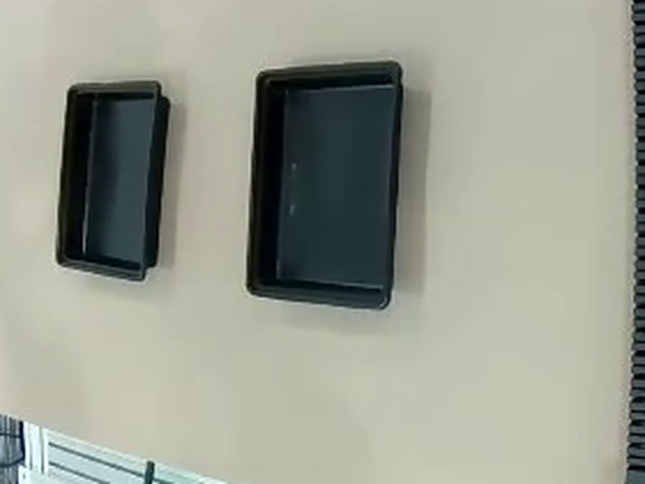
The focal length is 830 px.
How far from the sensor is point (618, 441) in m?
0.54

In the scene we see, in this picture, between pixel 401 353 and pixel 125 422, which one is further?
pixel 125 422

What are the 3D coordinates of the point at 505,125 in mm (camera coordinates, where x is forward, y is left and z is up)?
(593, -134, 87)

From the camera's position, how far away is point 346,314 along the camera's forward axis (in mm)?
677

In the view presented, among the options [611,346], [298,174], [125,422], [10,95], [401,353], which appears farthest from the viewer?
[10,95]

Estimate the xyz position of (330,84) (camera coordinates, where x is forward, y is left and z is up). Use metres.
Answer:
(0.673, -0.006, 0.131)

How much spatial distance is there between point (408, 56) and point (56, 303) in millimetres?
498

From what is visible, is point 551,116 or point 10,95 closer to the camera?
point 551,116

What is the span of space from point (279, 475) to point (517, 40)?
425 mm

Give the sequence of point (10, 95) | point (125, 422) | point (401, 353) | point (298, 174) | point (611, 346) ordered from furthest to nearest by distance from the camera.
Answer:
point (10, 95)
point (125, 422)
point (298, 174)
point (401, 353)
point (611, 346)

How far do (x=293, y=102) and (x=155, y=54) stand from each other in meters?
0.19

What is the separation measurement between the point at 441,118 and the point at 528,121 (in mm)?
71

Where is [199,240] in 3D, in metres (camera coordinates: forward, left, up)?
(0.771, 0.116, 0.002)

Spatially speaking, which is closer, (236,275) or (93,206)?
(236,275)

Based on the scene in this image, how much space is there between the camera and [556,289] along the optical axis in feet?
1.88

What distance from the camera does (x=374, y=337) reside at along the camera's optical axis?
662 mm

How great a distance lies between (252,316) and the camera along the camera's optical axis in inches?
28.91

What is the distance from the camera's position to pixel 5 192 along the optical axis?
958mm

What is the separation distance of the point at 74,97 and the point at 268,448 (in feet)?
1.35

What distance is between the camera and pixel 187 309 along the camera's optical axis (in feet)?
2.56

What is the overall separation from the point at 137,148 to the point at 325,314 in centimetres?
27.7

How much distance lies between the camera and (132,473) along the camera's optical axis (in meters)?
1.03

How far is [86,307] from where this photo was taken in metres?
0.87
